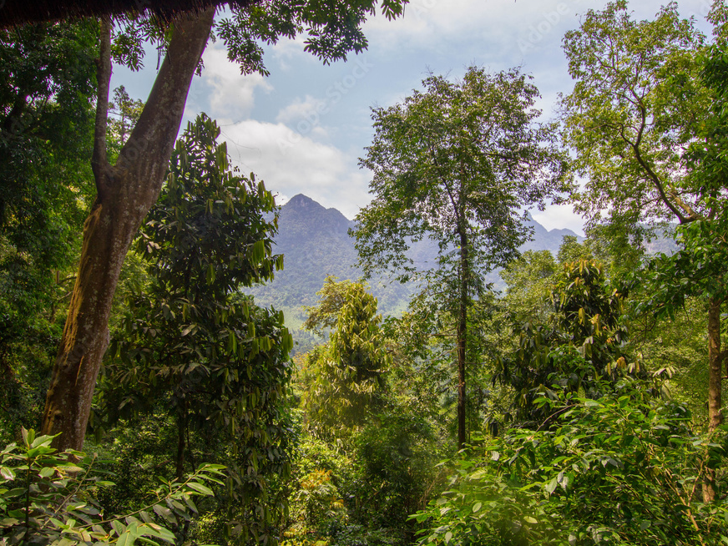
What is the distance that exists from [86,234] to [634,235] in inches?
417

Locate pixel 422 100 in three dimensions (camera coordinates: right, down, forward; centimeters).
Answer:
(126, -367, 779)

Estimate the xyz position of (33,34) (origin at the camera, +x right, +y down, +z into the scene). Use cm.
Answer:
(-467, -338, 534)

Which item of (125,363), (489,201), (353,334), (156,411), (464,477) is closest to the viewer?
(464,477)

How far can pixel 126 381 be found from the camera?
3907mm

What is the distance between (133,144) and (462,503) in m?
3.53

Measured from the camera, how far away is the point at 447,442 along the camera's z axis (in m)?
8.57

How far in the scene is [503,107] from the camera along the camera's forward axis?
7.49m

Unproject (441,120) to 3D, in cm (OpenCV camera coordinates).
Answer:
(150, -294, 707)

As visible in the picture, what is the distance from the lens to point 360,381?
1063 cm

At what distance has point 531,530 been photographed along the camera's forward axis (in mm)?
1609

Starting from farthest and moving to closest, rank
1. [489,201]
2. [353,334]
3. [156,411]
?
[353,334]
[489,201]
[156,411]

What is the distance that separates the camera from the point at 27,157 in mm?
5277

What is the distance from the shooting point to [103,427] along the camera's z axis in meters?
3.94

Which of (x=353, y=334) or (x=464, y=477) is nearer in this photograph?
(x=464, y=477)

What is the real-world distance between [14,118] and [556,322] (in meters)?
8.57

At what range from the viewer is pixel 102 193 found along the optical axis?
9.84 ft

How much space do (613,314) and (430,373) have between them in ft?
11.5

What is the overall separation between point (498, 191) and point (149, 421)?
22.4 ft

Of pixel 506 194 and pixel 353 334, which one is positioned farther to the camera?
pixel 353 334

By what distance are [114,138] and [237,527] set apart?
8562 millimetres

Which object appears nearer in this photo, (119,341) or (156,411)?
(119,341)

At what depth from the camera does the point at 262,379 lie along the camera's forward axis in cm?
450
